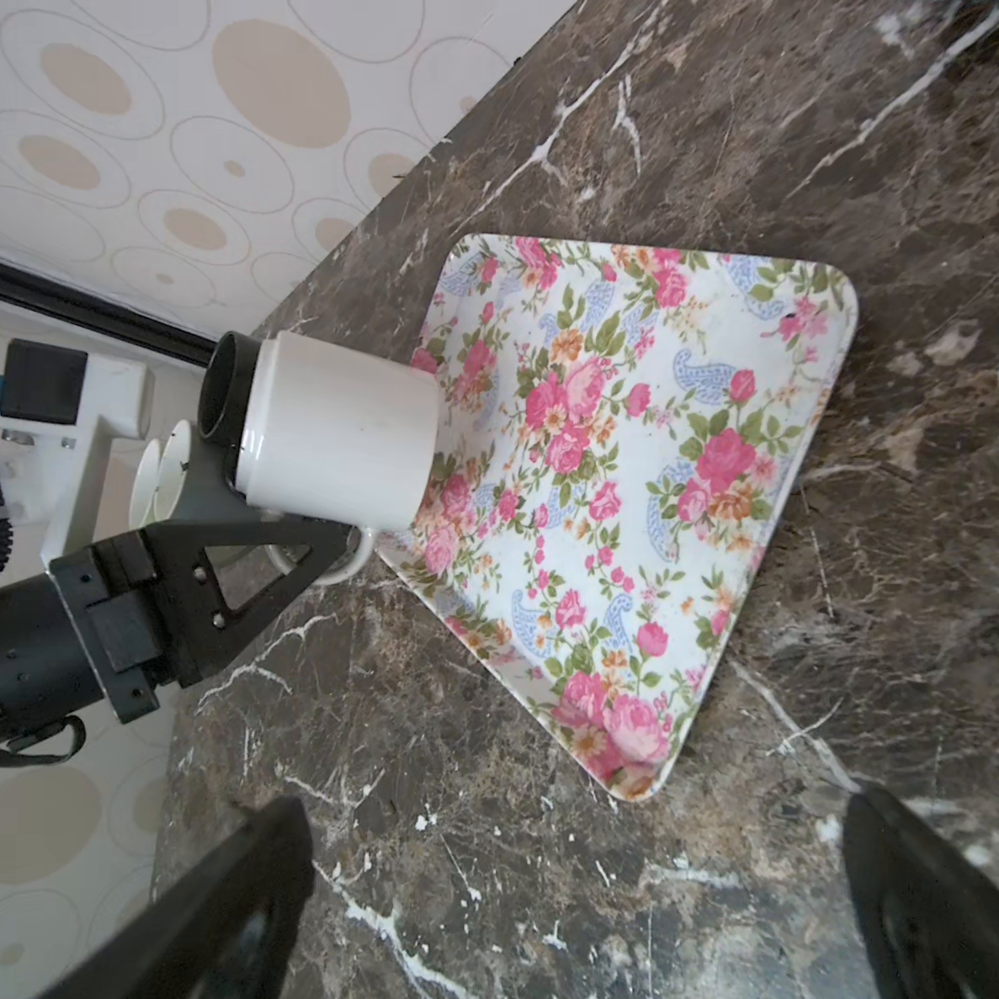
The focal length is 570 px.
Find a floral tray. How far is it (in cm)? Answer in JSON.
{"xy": [647, 490], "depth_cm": 26.3}
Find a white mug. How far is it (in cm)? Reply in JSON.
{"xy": [336, 427], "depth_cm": 25.8}
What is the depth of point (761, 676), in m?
0.217
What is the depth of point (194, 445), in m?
0.432
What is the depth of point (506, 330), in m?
0.360
